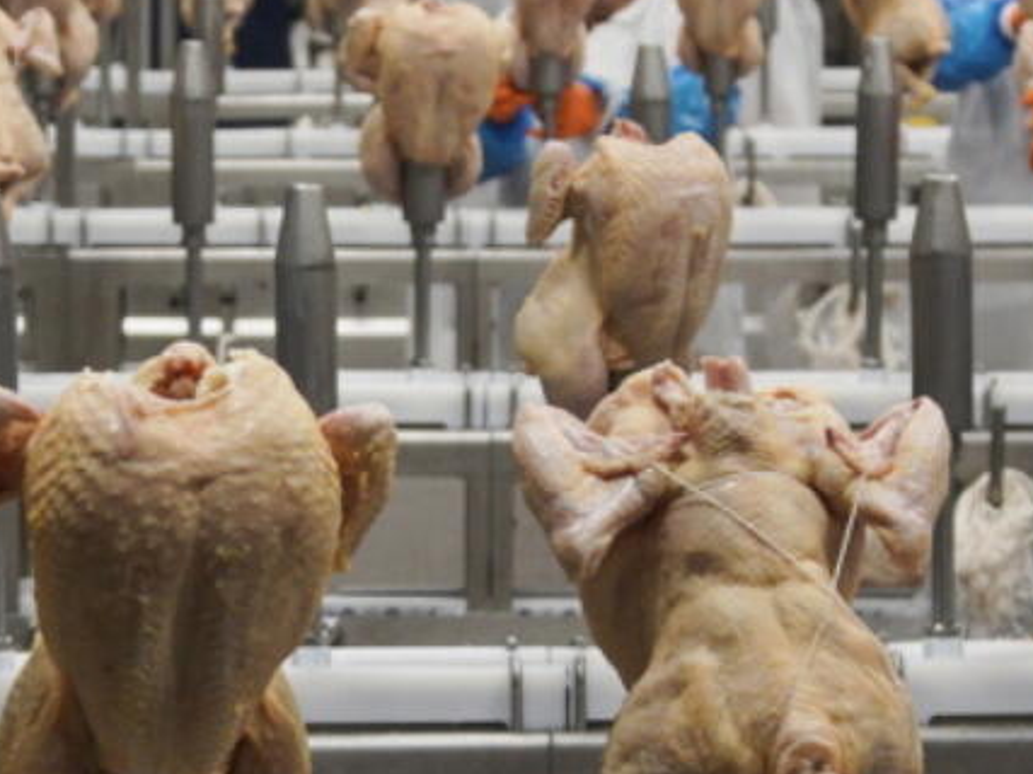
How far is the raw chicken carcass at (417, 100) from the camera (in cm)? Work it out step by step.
Edge pixels: (449, 0), (449, 198)
Physical size ≈ 24.7 cm
Size in the image = 198 − 0 = 198 px
Focal length ≈ 3740 px
Distance = focal length × physical size ÷ size in the image = 3740 × 24.7 ÷ 198 = 466.6 cm
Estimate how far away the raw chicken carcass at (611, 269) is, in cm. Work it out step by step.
Edge pixels: (587, 141), (587, 416)
Physical size ≈ 24.5 cm
Size in the image = 416 − 141 = 275 px
Distance = focal length × physical size ÷ size in the image = 3740 × 24.5 ÷ 275 = 333.2 cm
